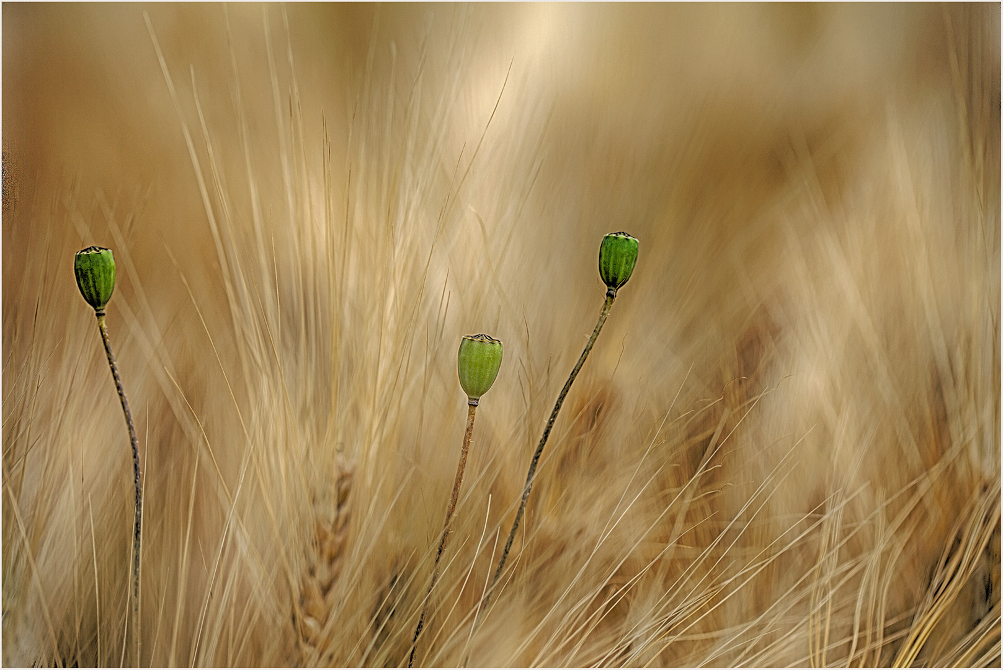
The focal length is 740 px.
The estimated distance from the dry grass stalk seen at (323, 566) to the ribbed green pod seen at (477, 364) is 4 inches.
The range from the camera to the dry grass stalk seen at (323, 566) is 9 inches.
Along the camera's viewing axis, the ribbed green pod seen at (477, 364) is 7 inches out.
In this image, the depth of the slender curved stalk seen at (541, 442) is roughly 7 inches.
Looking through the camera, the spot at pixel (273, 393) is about 10 inches away.
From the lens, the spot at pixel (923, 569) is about 11 inches away.
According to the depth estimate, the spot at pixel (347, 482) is 9 inches from the camera.
